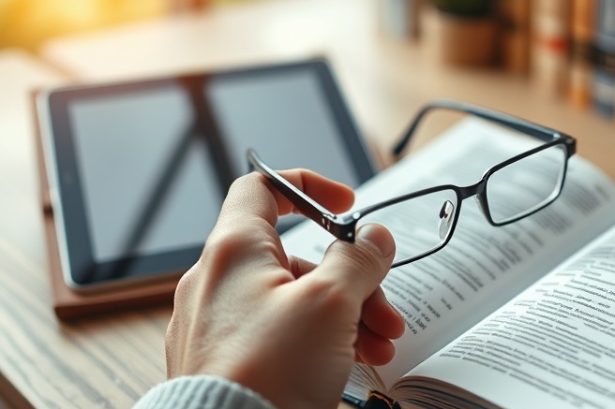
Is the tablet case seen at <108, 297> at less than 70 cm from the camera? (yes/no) No.
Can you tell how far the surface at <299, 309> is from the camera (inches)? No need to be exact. Approx. 28 in.
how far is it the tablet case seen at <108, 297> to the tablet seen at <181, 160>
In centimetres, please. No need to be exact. Approx. 14 cm.
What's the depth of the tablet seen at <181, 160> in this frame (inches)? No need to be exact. Approx. 40 in.
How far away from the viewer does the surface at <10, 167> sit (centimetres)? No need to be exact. Approx. 110 cm.
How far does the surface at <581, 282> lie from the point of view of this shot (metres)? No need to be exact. Approx. 0.81 m.
